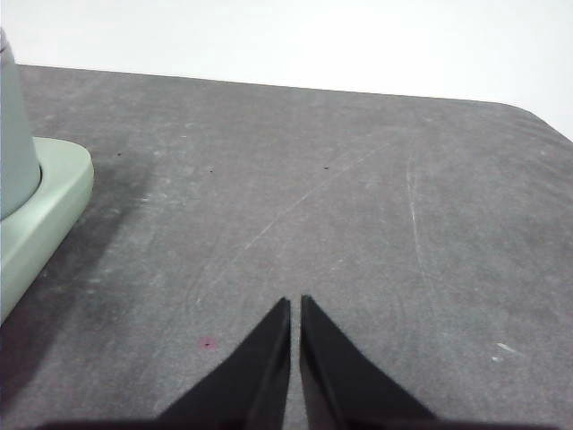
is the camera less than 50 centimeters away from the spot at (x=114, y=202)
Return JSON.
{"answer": true}

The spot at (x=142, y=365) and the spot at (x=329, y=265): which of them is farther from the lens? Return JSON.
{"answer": "spot at (x=329, y=265)"}

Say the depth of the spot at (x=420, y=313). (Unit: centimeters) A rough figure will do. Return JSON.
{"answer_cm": 28}

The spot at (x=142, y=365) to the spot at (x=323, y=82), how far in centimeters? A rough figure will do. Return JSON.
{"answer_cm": 56}

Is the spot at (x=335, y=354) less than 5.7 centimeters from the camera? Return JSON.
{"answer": false}

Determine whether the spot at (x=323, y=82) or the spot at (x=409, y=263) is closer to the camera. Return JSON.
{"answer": "spot at (x=409, y=263)"}

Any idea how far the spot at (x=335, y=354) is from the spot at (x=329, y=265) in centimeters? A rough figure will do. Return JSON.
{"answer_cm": 23}

